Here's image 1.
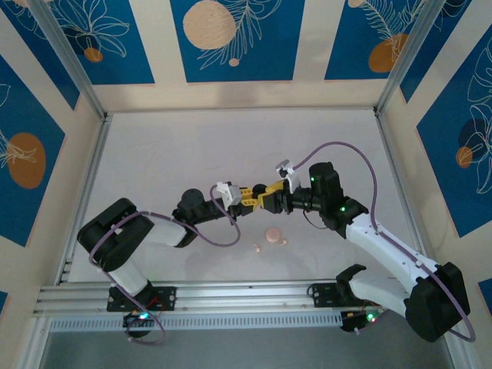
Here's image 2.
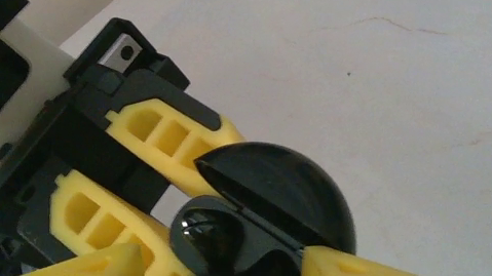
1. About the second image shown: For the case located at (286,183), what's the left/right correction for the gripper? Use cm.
1.5 cm right
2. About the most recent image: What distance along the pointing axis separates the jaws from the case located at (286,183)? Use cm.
around 0.8 cm
